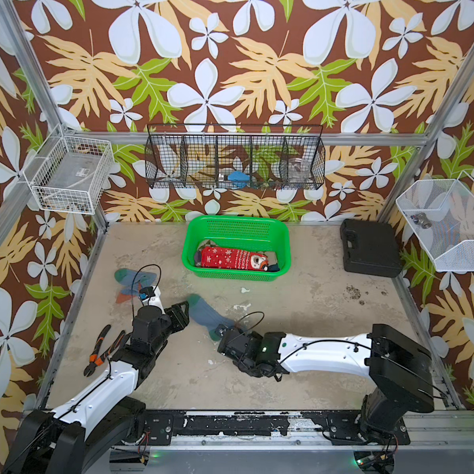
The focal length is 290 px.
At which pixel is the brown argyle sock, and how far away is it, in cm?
(208, 242), 111.4 cm
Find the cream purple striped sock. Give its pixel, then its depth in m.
(273, 266), 1.054 m
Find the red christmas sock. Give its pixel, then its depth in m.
(210, 256), 1.060 m
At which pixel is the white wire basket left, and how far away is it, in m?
(68, 175), 0.862 m
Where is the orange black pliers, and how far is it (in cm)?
(97, 357), 87.2 cm
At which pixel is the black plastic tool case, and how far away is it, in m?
(371, 247), 1.098 m
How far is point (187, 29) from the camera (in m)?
0.731
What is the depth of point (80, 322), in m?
0.959
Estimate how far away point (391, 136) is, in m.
0.957
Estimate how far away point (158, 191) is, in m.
1.141
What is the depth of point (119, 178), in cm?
108.7
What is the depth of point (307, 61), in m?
0.788
